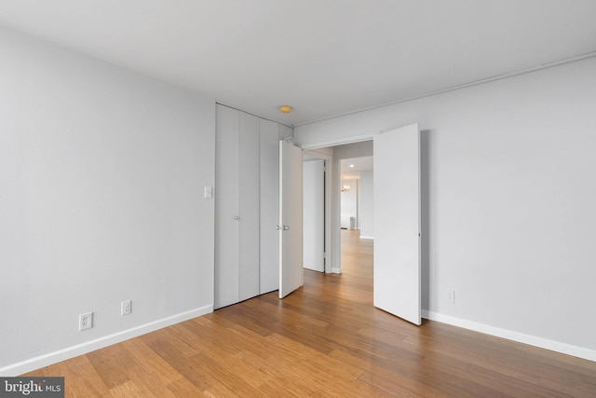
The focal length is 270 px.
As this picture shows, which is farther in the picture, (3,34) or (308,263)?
(308,263)

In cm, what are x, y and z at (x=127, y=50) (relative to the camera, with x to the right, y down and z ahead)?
(-140, -121, 221)

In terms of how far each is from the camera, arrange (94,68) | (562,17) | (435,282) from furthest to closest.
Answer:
(435,282) → (94,68) → (562,17)

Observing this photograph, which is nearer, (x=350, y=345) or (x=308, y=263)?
(x=350, y=345)

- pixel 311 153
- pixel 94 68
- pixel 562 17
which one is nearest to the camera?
pixel 562 17

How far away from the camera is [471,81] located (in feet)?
8.96

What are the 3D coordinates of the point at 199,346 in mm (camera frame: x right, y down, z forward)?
(-864, 1294, 2377)

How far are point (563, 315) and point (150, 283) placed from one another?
147 inches

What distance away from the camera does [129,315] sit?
251 cm

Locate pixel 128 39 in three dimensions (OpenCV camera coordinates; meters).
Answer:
(-1.28, -1.21, 2.05)

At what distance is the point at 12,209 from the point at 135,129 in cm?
109

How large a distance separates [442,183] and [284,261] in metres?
2.16

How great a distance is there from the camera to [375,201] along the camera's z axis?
134 inches

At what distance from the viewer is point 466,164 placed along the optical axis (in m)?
2.81

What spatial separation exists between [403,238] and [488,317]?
3.48 ft

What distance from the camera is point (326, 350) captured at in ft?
7.52

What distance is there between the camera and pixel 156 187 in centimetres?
271

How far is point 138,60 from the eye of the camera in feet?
7.73

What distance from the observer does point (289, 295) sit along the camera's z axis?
3750mm

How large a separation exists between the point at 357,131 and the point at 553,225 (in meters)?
2.23

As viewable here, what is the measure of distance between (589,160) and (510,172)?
0.51 metres

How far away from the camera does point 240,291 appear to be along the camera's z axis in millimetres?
3521

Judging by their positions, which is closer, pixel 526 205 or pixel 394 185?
pixel 526 205
